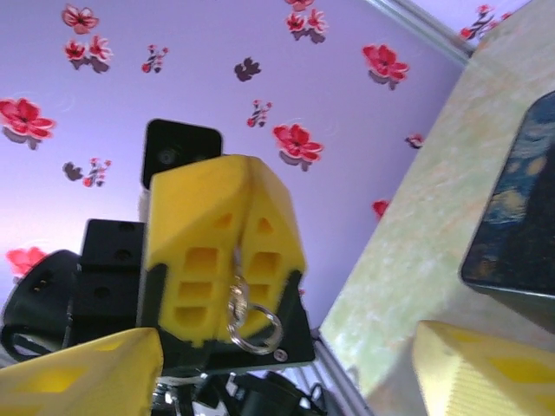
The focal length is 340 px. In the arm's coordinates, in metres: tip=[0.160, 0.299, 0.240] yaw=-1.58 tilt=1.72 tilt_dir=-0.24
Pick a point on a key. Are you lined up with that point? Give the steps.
Key: at (236, 290)
Going straight down, the gripper lands at: (286, 340)
Error right in the image ≈ 0.000 m
Error up in the image ≈ 0.011 m
Image right, in the arm's axes = (cos(yaw), sin(yaw)) = (cos(-1.58), sin(-1.58)) = (-0.009, -1.000)
Image up, in the arm's axes = (-sin(yaw), cos(yaw)) = (1.000, -0.009)
Move = error right * image right + error up * image up = 0.000 * (-0.009, -1.000) + 0.011 * (1.000, -0.009) = (0.011, 0.000) m
New position = tip + move = (0.160, 0.299) + (0.011, 0.000) = (0.171, 0.299) m
Length of the move = sqrt(0.011^2 + 0.000^2) = 0.011 m
Lined up (within 0.02 m)? 0.011 < 0.02, so yes
